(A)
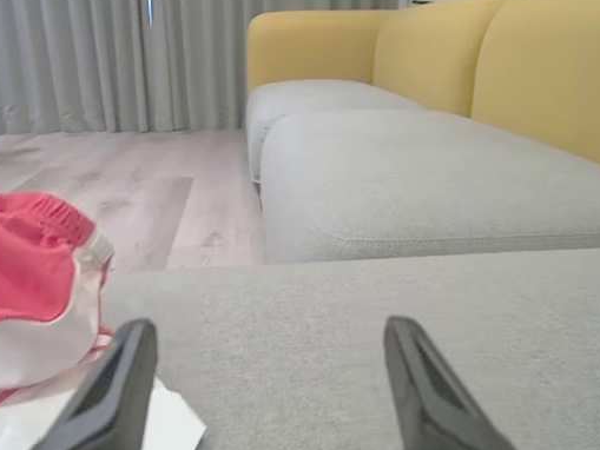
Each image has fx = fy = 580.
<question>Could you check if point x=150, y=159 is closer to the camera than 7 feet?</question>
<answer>no</answer>
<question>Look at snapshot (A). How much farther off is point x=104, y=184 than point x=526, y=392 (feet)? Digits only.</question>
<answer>6.8</answer>
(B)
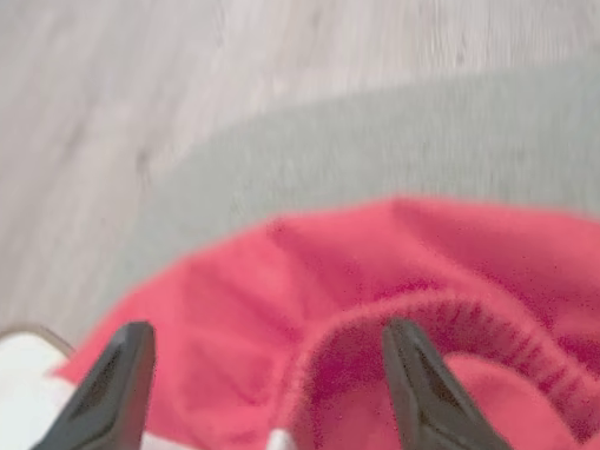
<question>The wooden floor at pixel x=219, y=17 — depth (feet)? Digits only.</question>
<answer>3.5</answer>
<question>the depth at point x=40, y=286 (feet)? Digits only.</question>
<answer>2.8</answer>
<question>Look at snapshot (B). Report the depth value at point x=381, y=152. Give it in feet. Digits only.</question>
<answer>0.9</answer>
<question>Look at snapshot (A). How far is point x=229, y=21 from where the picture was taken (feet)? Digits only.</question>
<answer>12.1</answer>
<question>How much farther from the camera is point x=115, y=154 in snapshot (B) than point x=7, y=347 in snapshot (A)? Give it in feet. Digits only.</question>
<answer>2.4</answer>
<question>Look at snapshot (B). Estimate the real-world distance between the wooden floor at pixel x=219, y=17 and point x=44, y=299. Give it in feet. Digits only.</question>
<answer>1.9</answer>
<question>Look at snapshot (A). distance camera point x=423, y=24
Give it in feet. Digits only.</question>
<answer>7.2</answer>
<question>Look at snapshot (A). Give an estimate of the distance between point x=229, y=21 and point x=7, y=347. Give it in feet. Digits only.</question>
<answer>12.2</answer>
